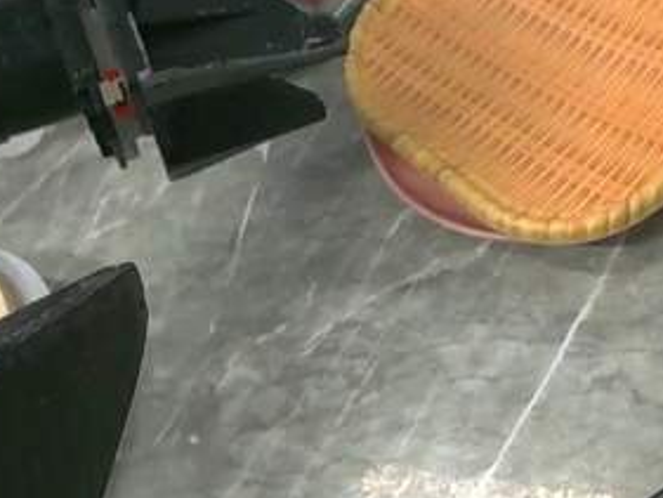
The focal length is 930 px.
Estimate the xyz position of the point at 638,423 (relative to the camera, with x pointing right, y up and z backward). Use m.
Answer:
(0.119, -0.068, -0.355)

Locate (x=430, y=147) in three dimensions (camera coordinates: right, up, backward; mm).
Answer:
(45, 46, -420)

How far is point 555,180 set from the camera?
0.385 meters

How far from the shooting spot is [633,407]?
35.8 centimetres

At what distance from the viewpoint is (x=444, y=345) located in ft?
1.348

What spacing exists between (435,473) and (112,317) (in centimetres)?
27.3

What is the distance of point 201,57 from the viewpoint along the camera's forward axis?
34.2 cm

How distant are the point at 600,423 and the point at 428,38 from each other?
20.6 cm

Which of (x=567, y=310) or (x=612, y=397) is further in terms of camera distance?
(x=567, y=310)

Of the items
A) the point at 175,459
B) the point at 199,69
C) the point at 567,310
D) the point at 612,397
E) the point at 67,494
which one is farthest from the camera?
the point at 175,459

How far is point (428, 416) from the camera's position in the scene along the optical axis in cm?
40.2

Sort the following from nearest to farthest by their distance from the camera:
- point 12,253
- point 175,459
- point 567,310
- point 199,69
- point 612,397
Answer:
point 199,69
point 612,397
point 567,310
point 175,459
point 12,253

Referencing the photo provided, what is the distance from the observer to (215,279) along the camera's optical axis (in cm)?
49.5

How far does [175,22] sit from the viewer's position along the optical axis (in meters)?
0.343

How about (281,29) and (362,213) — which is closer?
(281,29)

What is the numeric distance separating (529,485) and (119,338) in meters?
0.262

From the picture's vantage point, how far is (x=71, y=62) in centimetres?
34.0

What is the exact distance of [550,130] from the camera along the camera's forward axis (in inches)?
15.80

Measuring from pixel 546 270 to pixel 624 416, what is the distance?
7.3 centimetres

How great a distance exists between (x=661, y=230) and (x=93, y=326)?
299 millimetres

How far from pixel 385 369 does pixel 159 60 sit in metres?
0.171

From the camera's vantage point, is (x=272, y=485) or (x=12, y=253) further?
(x=12, y=253)

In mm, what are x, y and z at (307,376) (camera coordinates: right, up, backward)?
(-10, -59, -441)
